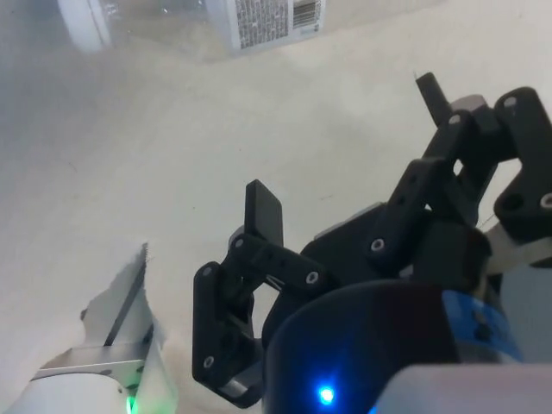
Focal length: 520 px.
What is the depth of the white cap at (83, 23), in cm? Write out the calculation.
Actual span ~ 1.8 cm
Edges: (67, 29), (104, 17)
Span in pixels = sqrt((104 - 67)**2 + (29 - 17)**2) = 39 px
Depth = focal length * actual span / span in pixels = 520 * 1.8 / 39 = 24.0 cm
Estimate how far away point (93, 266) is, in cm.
44.1
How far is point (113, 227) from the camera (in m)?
0.415
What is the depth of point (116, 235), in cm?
42.3
